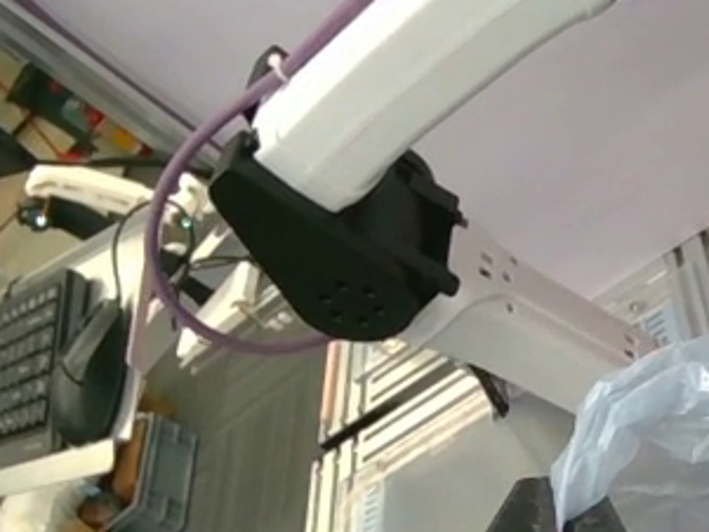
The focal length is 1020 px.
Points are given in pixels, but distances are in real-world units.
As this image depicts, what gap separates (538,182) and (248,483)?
238.8 cm

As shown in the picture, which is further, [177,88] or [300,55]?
[177,88]

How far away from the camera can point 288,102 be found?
0.47 m

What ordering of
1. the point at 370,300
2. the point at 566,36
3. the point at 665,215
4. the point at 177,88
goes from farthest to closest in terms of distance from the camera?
the point at 665,215 → the point at 177,88 → the point at 566,36 → the point at 370,300

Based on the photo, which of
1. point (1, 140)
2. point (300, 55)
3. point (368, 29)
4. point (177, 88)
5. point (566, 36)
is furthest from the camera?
point (177, 88)

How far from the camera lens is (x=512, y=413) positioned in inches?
38.84

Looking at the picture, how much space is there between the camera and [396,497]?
1061 millimetres

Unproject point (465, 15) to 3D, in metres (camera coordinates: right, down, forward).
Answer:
(0.045, -0.097, 0.408)

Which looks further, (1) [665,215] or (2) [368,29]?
(1) [665,215]

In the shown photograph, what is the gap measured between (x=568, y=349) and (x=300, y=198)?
0.585 feet

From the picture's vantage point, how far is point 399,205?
1.719ft

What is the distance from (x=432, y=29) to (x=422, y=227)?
13.8cm

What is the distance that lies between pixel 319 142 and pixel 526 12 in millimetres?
114

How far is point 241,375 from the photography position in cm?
359.5

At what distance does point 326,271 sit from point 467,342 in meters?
0.10

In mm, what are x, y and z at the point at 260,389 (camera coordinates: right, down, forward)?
(-288, 405, 3415)

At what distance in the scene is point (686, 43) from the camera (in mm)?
787

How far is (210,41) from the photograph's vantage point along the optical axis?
82.2cm

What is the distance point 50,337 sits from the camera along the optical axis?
840 mm

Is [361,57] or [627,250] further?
[627,250]

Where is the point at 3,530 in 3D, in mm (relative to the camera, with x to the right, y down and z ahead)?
(-1165, 911, 3709)

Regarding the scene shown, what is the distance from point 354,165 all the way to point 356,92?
0.123ft

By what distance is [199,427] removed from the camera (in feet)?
11.85
